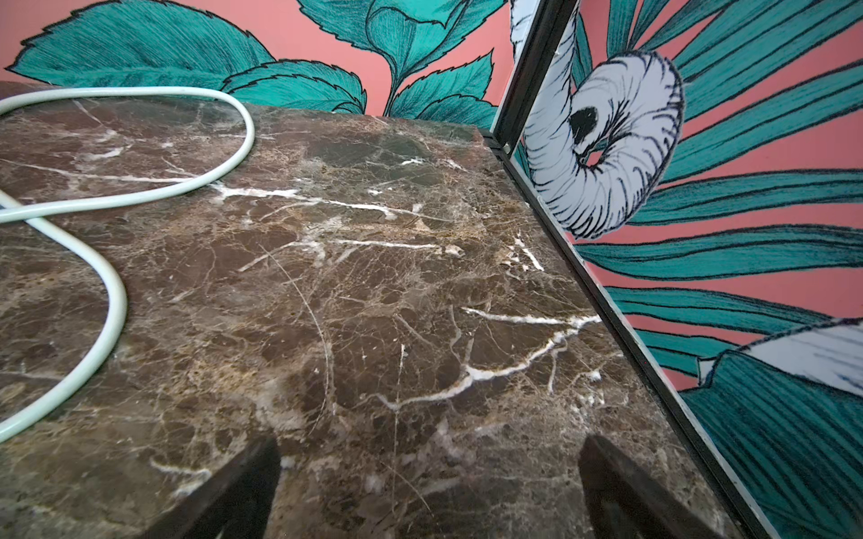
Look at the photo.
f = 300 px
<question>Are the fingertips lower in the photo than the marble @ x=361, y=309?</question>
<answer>Yes.</answer>
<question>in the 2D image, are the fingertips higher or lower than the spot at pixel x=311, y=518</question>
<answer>Higher.</answer>
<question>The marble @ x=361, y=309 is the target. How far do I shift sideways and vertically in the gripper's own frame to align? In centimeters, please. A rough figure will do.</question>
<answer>Left 5cm, then down 2cm.</answer>
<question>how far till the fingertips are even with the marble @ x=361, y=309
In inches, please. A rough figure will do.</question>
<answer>~4in.</answer>
